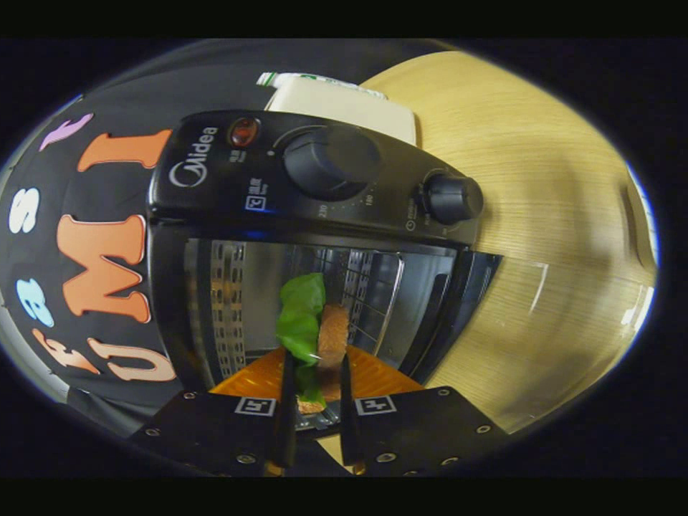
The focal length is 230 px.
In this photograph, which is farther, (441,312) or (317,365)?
(441,312)

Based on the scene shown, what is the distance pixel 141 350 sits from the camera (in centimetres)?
46.4

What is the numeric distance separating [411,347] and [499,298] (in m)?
0.083

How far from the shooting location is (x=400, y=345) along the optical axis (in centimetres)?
18.0

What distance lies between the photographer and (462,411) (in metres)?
0.057

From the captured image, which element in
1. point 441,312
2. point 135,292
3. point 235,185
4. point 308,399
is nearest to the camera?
point 235,185

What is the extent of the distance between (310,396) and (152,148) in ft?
2.245

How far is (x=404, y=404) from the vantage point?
0.220 ft

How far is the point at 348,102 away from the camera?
0.170m

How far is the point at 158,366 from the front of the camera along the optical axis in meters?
0.502

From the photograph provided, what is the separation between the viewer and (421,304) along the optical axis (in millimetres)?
166

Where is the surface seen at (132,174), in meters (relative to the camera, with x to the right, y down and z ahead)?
(-0.523, -0.258, 0.373)

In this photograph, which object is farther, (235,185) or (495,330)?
(495,330)

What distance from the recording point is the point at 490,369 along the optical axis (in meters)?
0.132

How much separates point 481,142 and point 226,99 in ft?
2.136

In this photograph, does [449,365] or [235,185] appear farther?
[449,365]

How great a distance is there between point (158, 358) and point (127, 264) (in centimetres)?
36.4

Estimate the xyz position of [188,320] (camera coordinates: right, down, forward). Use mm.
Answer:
(-72, 34, 89)

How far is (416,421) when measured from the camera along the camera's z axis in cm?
5.6

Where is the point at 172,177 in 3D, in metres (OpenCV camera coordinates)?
(-0.061, -0.035, 0.064)

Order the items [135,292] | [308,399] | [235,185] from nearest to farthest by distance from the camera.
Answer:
[235,185] < [308,399] < [135,292]

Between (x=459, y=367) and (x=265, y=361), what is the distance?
154 millimetres

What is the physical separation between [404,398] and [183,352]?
0.347 ft
